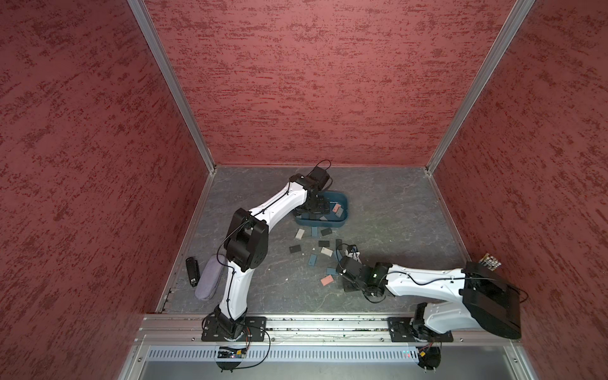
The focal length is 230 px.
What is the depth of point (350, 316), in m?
0.79
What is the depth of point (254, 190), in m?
1.13
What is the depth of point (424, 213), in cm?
105.6
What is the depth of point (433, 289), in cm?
49.3
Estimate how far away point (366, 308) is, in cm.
80.0
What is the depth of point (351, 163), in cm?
125.5
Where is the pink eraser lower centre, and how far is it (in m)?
(327, 280), 0.856 m
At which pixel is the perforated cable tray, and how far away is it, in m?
(367, 354), 0.717 m
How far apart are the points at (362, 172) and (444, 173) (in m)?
0.40
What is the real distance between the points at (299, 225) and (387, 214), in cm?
40.6
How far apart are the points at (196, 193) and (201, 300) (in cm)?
52.8
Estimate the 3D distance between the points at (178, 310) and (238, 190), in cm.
54.3
